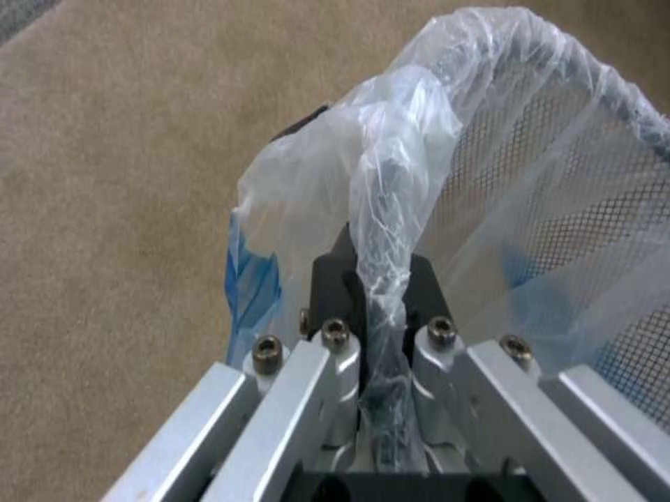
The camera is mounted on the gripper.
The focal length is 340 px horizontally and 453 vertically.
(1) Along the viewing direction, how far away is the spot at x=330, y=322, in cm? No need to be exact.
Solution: Around 10 centimeters.
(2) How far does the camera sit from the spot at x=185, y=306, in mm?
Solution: 389 millimeters from the camera.
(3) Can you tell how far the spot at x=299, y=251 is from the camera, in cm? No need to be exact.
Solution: Around 16 centimeters.
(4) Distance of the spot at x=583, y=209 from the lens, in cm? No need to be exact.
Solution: Close to 19 centimeters.
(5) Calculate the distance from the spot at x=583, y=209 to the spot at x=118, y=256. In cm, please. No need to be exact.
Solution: That's roughly 43 centimeters.
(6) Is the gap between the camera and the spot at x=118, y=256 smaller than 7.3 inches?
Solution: No.
